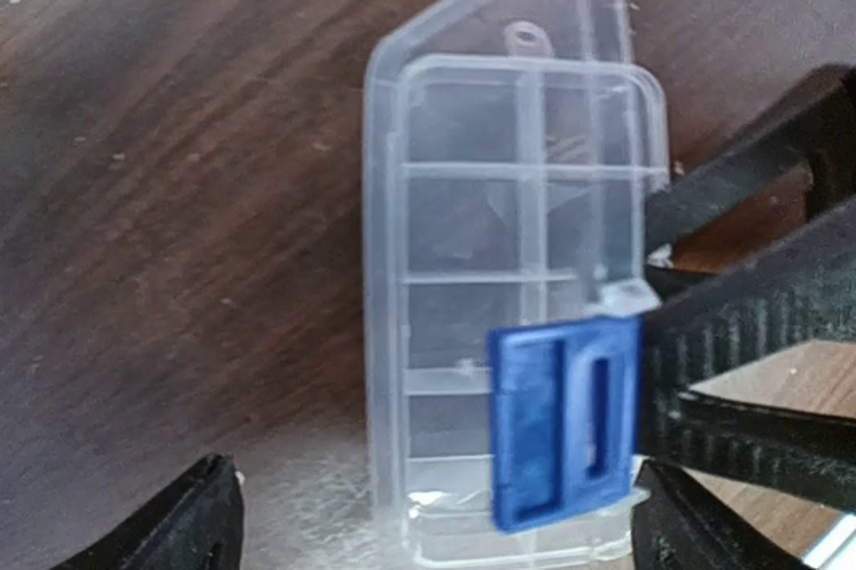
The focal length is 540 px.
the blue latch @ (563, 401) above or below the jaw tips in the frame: above
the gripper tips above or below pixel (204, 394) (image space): below
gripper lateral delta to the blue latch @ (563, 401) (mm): right: 16
